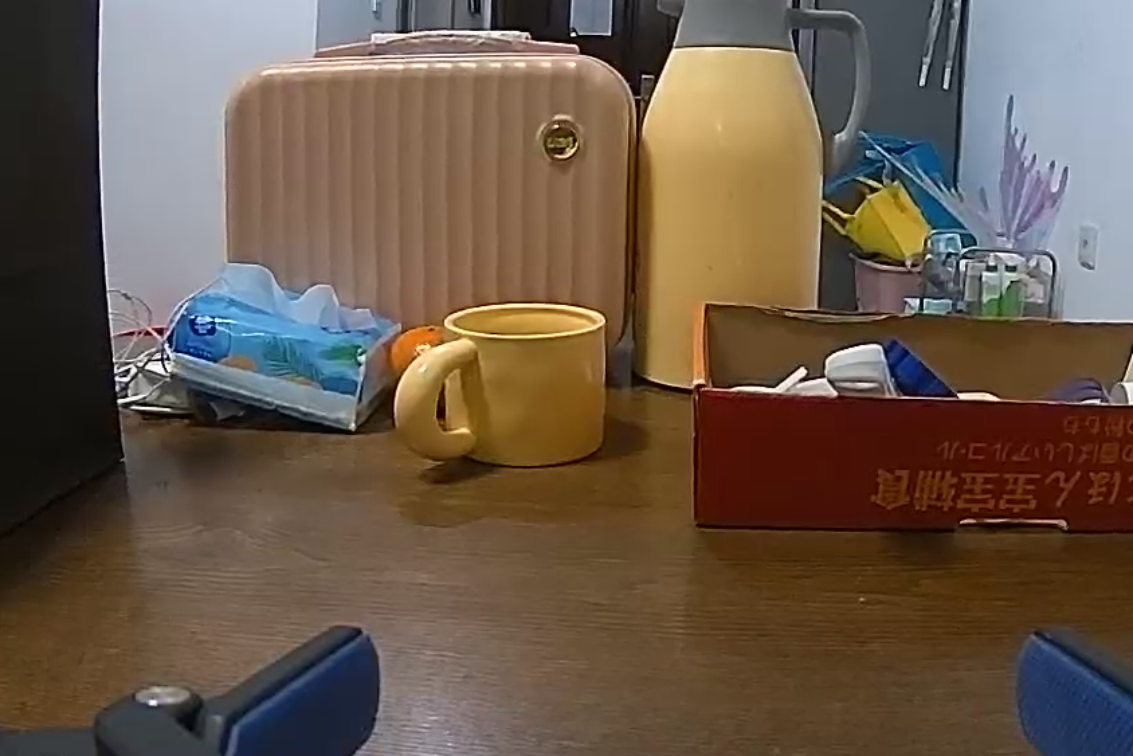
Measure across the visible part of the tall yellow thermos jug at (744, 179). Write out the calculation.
Actual size ≈ 14.0 cm
Endpoints: (635, 164), (823, 191)
Size in pixels = √((823 - 635)² + (191 - 164)²) = 190 px
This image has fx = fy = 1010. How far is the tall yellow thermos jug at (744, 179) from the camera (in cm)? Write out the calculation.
Distance = focal length × actual size / size in pixels = 1010 × 14.0 / 190 = 74.4 cm
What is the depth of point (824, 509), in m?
0.487
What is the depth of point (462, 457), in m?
0.571
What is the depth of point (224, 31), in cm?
263.1
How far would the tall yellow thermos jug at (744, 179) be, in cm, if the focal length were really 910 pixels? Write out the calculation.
Distance = focal length × actual size / size in pixels = 910 × 14.0 / 190 = 67.1 cm
